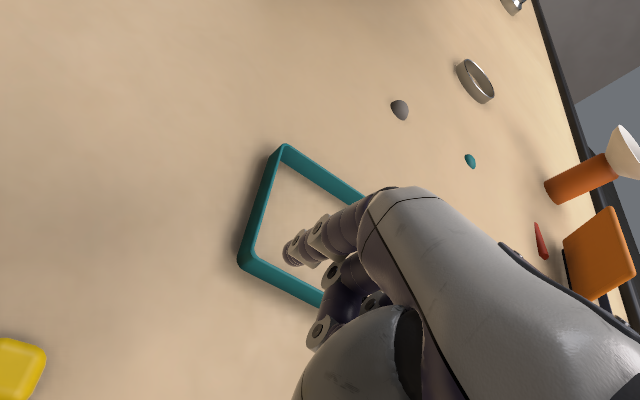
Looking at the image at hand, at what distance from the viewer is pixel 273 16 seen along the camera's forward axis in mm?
491

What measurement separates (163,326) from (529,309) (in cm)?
22.7

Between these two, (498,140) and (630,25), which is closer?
(498,140)

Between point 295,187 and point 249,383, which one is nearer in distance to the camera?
point 249,383

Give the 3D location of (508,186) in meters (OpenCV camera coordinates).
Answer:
(0.308, -0.022, 0.706)

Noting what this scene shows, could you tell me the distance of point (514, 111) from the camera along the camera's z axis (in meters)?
0.93

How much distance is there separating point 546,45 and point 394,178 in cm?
139.9

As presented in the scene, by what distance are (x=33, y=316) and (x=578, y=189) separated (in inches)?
32.92

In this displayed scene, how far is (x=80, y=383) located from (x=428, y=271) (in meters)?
0.20

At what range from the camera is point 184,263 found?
283mm

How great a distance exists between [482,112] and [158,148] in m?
0.65

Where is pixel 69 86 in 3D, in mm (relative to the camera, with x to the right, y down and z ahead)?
(-167, -76, 289)

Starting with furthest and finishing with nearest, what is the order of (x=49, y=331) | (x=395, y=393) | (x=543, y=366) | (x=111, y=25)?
(x=111, y=25)
(x=49, y=331)
(x=395, y=393)
(x=543, y=366)

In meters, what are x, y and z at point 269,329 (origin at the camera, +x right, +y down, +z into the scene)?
(-0.035, 0.090, 0.301)

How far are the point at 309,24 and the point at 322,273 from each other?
330mm

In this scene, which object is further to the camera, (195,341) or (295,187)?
(295,187)

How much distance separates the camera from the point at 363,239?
0.427 ft

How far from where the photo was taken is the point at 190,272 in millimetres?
283

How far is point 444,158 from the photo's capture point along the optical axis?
0.60 meters

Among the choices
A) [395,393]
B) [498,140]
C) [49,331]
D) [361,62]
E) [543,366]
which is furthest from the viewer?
[498,140]

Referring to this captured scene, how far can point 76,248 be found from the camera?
0.805 ft

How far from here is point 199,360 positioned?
10.24 inches

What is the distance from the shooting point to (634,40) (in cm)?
372.6
